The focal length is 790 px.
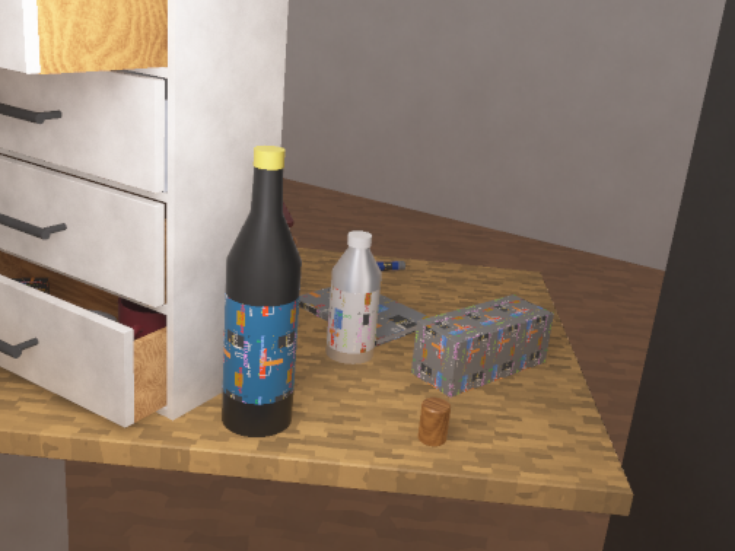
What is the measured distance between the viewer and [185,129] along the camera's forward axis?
75.3 centimetres

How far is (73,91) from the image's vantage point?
0.784m

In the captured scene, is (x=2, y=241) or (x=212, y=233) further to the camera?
(x=2, y=241)

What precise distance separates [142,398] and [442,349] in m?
0.346

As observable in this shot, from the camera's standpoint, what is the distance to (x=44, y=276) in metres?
1.103

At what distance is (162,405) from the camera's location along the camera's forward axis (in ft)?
2.816

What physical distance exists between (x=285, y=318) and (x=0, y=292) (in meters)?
0.325

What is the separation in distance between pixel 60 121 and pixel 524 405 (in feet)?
1.992

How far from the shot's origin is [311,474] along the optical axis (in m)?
0.812

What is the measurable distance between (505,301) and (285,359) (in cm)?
36.3

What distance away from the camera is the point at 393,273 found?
1.323 m

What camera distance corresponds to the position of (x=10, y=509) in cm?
139.0

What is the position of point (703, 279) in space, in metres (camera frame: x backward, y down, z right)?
(-1.214, 0.006, 0.527)

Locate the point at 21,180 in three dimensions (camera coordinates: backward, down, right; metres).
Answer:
(-0.867, -0.104, -0.378)

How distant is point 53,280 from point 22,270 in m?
0.065

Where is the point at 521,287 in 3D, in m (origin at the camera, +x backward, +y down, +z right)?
(-1.310, 0.021, 0.258)

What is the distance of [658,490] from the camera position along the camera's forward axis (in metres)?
1.328

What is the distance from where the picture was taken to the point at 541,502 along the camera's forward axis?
808 millimetres

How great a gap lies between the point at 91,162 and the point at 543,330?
58.8 cm
